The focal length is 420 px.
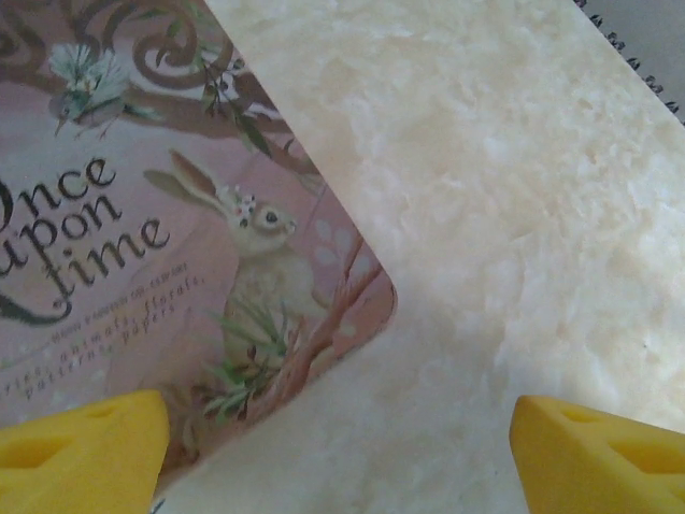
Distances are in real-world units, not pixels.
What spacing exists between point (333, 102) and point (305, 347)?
0.620ft

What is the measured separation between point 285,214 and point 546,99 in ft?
0.929

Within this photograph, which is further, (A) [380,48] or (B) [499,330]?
(A) [380,48]

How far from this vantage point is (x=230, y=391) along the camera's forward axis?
137 millimetres

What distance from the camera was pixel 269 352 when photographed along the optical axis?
14.4cm

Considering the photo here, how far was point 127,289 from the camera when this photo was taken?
136 millimetres

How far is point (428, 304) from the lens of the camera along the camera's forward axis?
26.2 cm

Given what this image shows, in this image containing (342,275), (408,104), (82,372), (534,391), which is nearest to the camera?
(82,372)

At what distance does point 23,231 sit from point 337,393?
163mm

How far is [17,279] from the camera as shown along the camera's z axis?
0.420 feet

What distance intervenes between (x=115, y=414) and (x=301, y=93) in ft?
0.787

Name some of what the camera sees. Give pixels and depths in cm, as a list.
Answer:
- pink tin (161,268): 14.1 cm

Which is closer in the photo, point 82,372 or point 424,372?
point 82,372

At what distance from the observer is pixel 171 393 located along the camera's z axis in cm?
13.2

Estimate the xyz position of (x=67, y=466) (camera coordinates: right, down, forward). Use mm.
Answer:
(-43, 32, 64)

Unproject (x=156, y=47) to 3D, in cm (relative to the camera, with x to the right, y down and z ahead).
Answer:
(-7.1, -8.0, 16.0)

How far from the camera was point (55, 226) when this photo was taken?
13.5cm

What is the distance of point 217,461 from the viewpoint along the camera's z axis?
20.6cm
